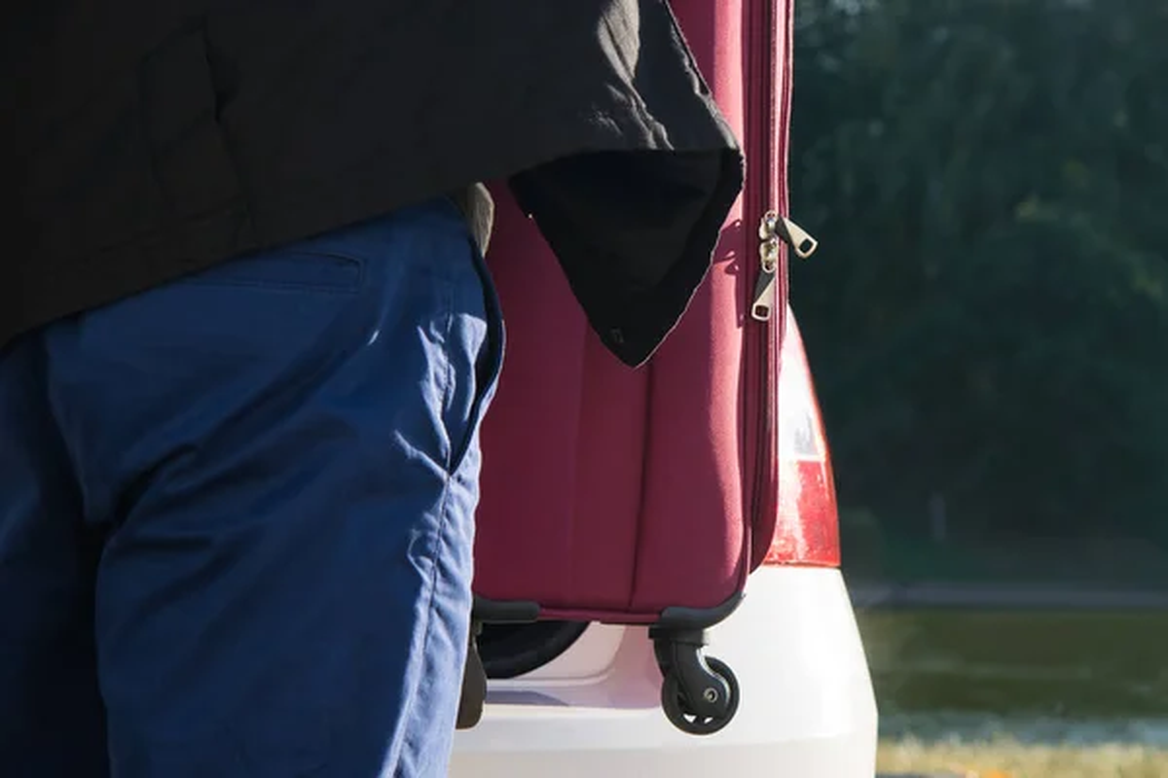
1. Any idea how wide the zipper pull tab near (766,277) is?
~0.01 meters
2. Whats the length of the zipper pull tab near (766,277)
~0.07 meters
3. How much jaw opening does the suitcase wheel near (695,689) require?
~0.05 meters
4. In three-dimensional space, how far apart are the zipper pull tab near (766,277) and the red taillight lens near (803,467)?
~0.44 meters
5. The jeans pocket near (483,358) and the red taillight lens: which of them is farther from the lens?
The red taillight lens
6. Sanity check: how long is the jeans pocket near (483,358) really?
~0.13 meters
